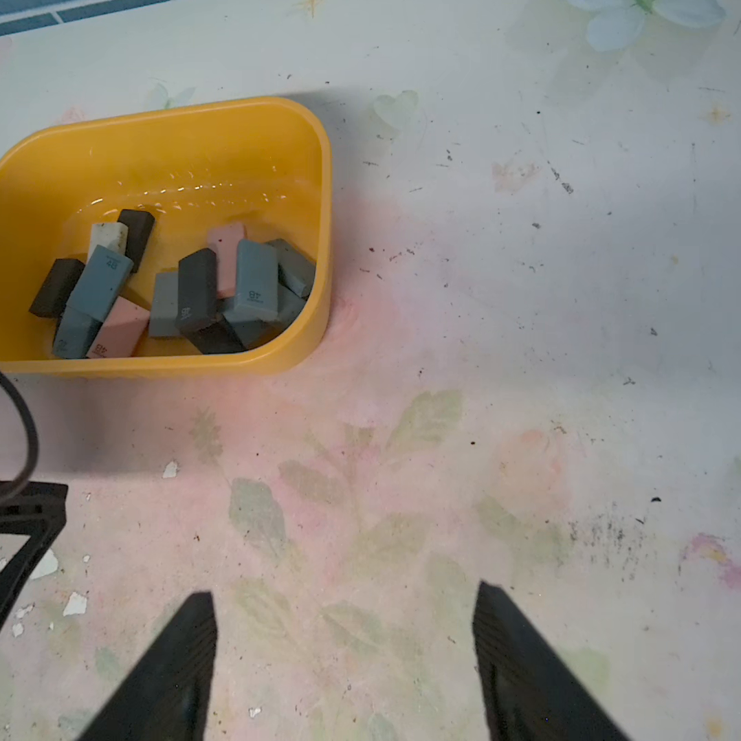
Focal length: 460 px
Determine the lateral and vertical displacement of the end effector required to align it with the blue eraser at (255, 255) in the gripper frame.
left: 4.9 centimetres; up: 0.5 centimetres

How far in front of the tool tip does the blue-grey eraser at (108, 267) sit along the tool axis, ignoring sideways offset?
24.5 centimetres

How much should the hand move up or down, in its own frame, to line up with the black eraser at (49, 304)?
down: 3.9 centimetres

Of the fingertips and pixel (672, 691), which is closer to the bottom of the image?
pixel (672, 691)

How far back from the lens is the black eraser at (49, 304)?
33.8 centimetres

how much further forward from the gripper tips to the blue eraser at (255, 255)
21.6 centimetres

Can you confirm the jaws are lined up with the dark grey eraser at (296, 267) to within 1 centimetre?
no

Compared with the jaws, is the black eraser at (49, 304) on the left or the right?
left

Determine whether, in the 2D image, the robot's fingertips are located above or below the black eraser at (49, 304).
below

